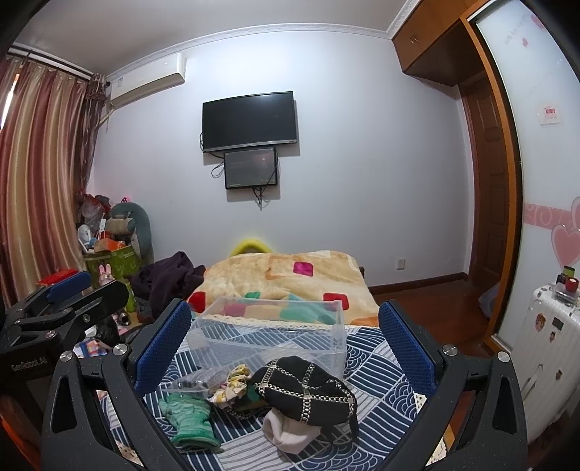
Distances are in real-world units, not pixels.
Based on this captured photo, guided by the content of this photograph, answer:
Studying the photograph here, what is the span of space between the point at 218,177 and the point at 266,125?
1.796 ft

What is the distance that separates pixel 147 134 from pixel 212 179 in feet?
2.67

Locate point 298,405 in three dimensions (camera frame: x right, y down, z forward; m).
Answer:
(0.015, 0.160, 0.176)

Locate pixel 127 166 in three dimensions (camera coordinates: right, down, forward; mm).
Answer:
(-1430, -687, 1613)

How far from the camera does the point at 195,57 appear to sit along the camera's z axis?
1416 millimetres

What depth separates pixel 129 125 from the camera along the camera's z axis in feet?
5.05

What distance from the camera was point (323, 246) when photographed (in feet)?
5.71

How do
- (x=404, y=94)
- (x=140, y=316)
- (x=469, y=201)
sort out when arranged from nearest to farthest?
1. (x=140, y=316)
2. (x=404, y=94)
3. (x=469, y=201)

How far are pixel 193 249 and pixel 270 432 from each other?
5.712ft

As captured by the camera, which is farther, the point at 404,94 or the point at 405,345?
the point at 404,94

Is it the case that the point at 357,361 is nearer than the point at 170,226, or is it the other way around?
the point at 357,361

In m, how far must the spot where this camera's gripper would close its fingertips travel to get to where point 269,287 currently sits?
0.71

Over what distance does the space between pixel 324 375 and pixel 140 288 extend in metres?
0.99

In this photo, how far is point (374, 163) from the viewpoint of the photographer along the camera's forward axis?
160.0cm

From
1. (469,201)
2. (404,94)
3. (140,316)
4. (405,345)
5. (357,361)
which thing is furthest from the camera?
(469,201)

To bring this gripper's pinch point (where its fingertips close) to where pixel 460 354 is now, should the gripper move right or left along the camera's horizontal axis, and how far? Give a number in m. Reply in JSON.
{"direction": "right", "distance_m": 0.066}

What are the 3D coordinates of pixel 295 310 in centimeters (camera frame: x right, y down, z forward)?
(2.4, 14.4, 44.7)

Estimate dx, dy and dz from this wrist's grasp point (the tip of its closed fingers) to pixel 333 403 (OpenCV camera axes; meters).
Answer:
(0.049, 0.128, 0.050)

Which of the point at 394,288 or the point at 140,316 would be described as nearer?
the point at 140,316

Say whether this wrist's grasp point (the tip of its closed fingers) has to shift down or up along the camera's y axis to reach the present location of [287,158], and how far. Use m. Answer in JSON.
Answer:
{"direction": "up", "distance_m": 0.658}

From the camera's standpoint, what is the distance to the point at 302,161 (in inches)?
63.39

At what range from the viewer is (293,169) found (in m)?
1.62

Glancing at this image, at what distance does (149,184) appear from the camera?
1648mm

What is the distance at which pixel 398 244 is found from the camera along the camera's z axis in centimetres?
173.0

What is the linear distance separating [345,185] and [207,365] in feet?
5.20

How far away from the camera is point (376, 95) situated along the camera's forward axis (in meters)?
1.48

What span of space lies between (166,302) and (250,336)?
1.802 feet
